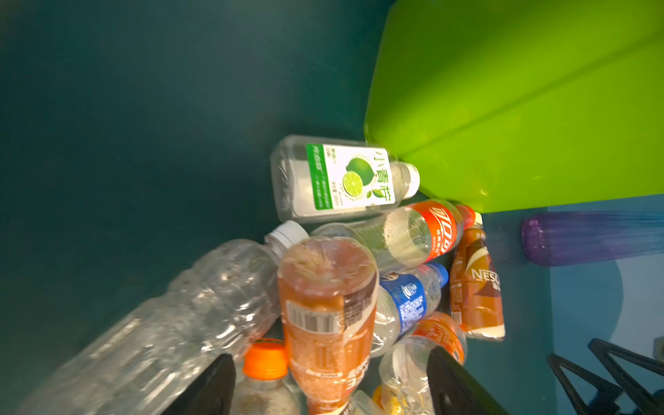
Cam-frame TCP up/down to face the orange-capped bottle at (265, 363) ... down
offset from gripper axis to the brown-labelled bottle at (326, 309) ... right 1 millimeter and up 4 millimeters
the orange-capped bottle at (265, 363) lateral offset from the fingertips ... left 40 millimeters
